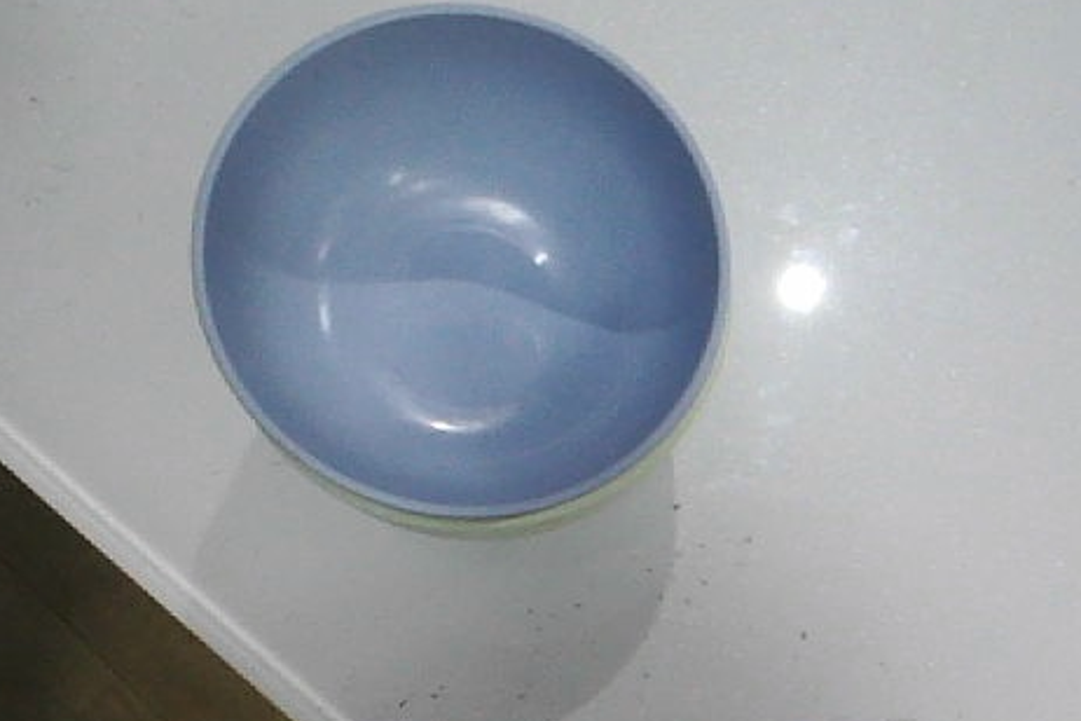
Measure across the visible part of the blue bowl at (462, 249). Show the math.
Physical span ≈ 13.5 cm
Edge pixels: (195, 263), (721, 263)
Apparent span = 721 - 195 = 526 px
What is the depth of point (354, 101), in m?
0.312
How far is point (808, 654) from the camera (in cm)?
33.3
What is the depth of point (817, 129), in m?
0.399
